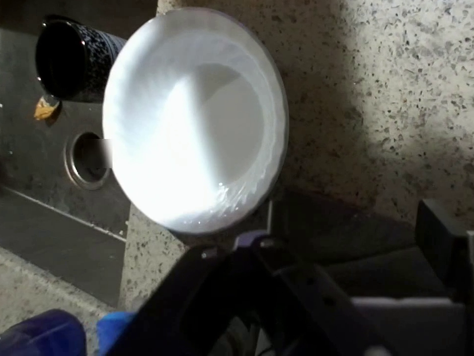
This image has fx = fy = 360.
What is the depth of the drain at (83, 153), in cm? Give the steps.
Real size ≈ 9.8 cm
Endpoints: (79, 134), (93, 189)
Size in the image = sqrt((93 - 79)^2 + (189 - 134)^2) = 57 px
Distance = focal length * real size / size in the image = 360 * 9.8 / 57 = 61.9 cm
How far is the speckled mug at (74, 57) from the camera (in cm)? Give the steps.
Real size ≈ 8.4 cm
Endpoints: (59, 98), (86, 26)
Size in the image = sqrt((86 - 59)^2 + (98 - 26)^2) = 77 px
Distance = focal length * real size / size in the image = 360 * 8.4 / 77 = 39.3 cm
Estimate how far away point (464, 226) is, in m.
0.258
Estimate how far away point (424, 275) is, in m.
0.252
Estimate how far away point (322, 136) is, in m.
0.292
